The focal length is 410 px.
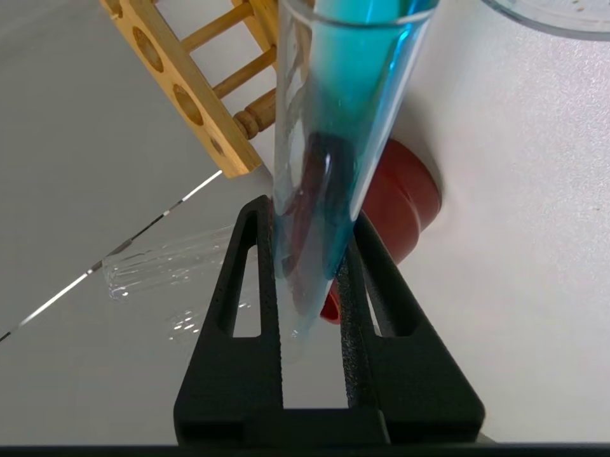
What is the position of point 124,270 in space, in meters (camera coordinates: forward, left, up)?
(0.373, 0.171, -0.040)

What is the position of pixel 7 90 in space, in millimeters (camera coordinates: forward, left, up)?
(319, 250, 116)

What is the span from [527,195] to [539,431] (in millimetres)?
261

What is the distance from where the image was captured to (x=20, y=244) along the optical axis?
332 mm

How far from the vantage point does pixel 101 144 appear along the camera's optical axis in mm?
357

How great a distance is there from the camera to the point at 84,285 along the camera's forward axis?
0.359m

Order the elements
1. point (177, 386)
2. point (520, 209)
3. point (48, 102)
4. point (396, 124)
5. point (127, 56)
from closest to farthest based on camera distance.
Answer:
point (520, 209) < point (396, 124) < point (48, 102) < point (127, 56) < point (177, 386)

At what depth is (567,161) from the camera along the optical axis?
172mm

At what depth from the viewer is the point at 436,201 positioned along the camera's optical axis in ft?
0.789

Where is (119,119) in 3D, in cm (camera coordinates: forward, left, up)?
(36.3, 17.2, 10.1)

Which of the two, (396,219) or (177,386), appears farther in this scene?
(177,386)

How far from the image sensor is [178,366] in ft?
1.322

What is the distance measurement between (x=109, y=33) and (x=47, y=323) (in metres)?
0.267

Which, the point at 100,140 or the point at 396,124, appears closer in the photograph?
the point at 396,124

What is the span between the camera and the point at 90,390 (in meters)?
0.366

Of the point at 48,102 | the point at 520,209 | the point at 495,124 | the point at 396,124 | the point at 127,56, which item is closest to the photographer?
the point at 495,124

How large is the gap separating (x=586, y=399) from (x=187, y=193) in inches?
13.68

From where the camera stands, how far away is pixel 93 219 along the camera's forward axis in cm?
35.8

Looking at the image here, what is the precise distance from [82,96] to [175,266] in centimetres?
17.7

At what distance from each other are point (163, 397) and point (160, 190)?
0.206 meters

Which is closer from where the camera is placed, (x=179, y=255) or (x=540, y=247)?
(x=540, y=247)

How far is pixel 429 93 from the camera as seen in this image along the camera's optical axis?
0.654 feet

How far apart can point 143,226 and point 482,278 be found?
0.949 ft
